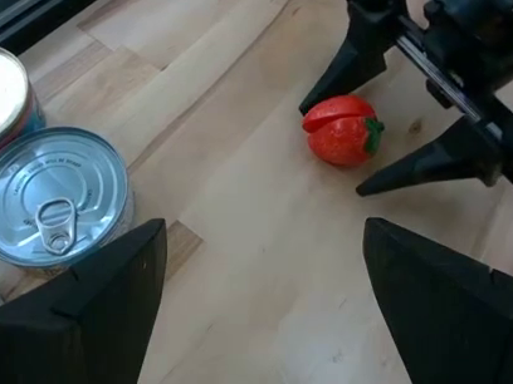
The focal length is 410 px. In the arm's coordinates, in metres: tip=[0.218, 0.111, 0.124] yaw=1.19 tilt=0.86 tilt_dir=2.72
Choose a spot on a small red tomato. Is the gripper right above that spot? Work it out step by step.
Small red tomato: at (343, 127)
Spot straight below the gripper: (240, 315)
Error right in the picture ≈ 0.063 m
Error up in the picture ≈ 0.105 m
Picture right, in the arm's axes = (cos(yaw), sin(yaw)) = (cos(1.19), sin(1.19)) = (0.372, 0.928)
Picture up, in the arm's axes = (-sin(yaw), cos(yaw)) = (-0.928, 0.372)
Move = error right × picture right + error up × picture up = 0.063 × (0.372, 0.928) + 0.105 × (-0.928, 0.372) = (-0.074, 0.098) m
Goal = tip + move = (0.218, 0.111) + (-0.074, 0.098) = (0.144, 0.209) m
Length of the move = √((-0.074)² + 0.098²) = 0.123 m
Lined up (within 0.02 m)? 0.123 ≥ 0.02, so no
